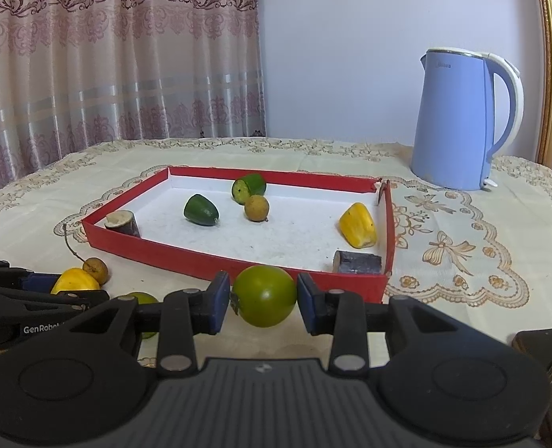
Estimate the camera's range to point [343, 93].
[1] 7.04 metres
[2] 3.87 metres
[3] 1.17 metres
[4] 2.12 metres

[3] 1.17 metres

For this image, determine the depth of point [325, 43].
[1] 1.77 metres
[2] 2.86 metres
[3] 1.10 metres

[3] 1.10 metres

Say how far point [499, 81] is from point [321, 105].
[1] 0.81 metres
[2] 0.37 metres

[1] 0.81 metres

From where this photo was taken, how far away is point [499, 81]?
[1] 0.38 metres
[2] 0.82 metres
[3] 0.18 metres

[2] 0.82 metres

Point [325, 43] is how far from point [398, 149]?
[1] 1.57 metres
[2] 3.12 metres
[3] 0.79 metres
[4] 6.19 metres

[3] 0.79 metres

